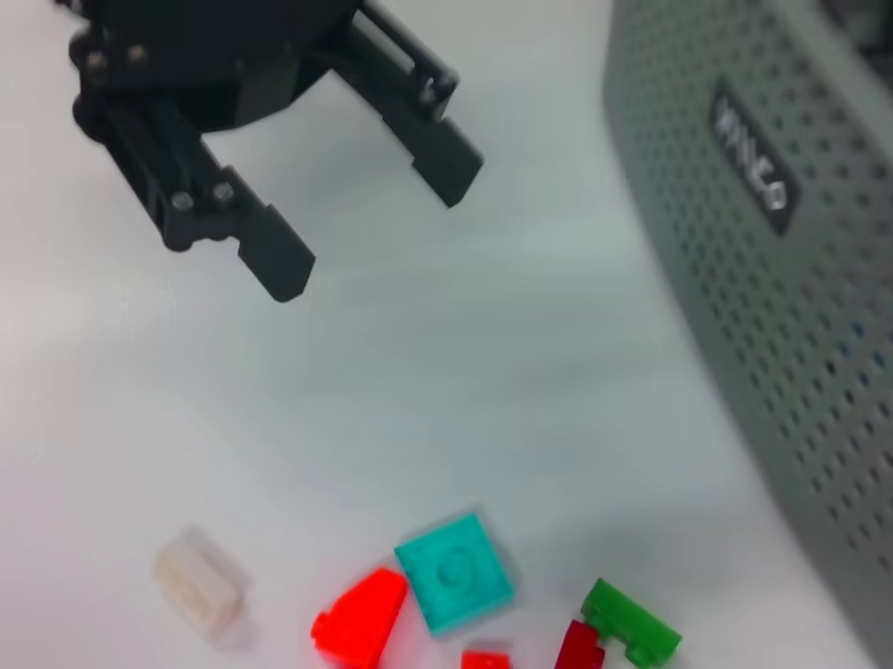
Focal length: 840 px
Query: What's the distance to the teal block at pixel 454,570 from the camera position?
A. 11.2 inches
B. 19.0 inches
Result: A
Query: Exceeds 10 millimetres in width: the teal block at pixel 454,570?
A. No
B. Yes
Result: B
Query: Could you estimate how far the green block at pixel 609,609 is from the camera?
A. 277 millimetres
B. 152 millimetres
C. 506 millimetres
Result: A
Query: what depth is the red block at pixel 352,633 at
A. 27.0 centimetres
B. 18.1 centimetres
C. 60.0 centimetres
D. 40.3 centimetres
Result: A
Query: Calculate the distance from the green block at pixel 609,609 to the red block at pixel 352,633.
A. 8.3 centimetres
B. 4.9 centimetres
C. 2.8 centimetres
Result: A
